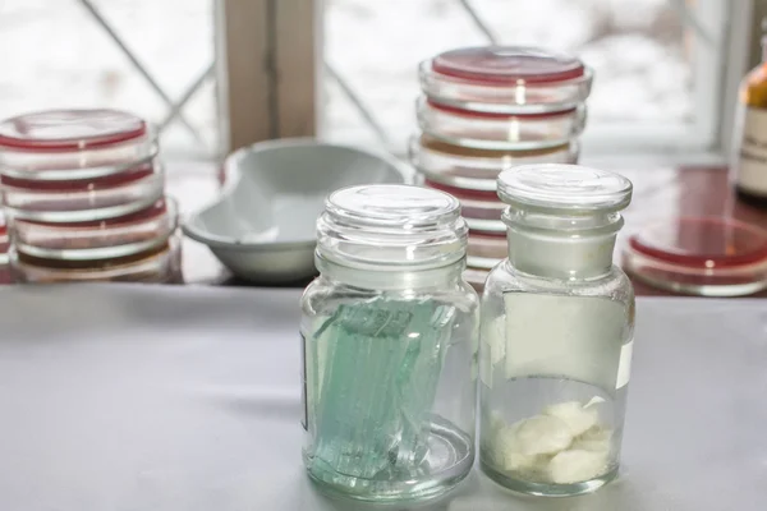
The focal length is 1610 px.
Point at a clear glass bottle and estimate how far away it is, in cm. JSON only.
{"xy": [556, 334], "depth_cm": 78.6}
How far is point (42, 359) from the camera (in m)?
0.910
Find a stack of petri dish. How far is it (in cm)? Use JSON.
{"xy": [495, 130], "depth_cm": 100.6}
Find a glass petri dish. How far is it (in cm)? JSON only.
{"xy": [506, 79], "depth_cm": 99.2}
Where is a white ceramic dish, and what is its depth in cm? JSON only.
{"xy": [283, 203], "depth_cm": 112.5}
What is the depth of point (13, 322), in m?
0.948
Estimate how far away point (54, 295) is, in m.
0.964
